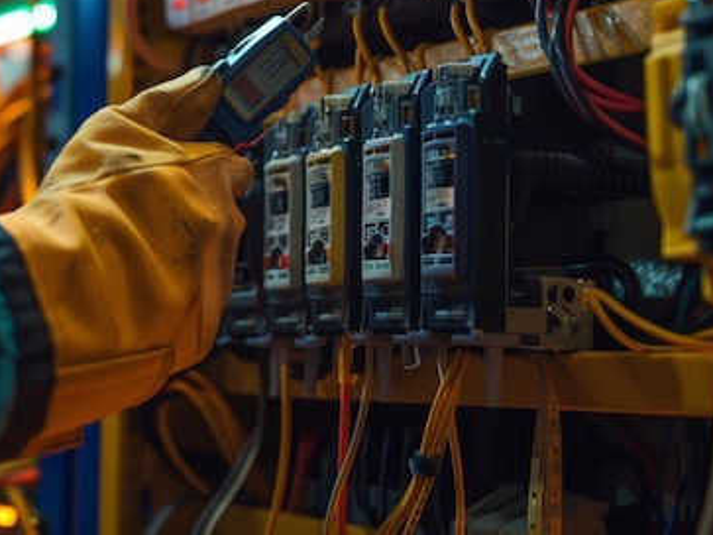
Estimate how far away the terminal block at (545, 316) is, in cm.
74.6
